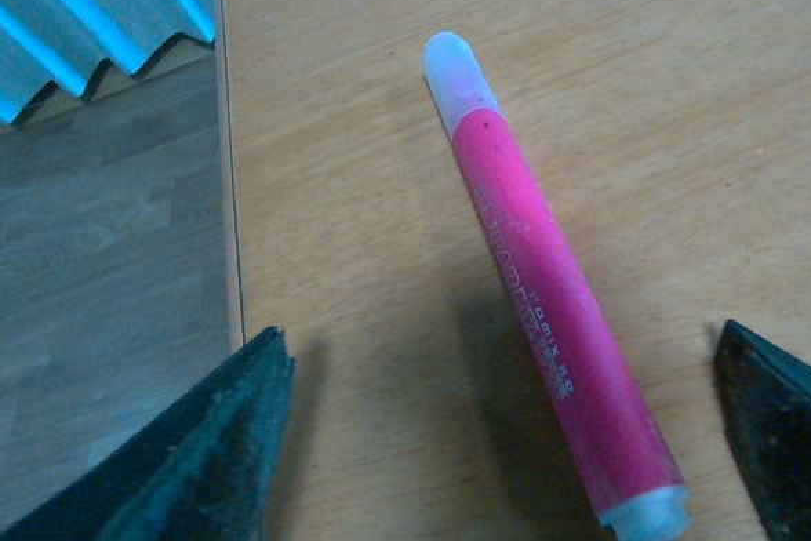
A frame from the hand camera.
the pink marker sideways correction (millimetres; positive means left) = -21
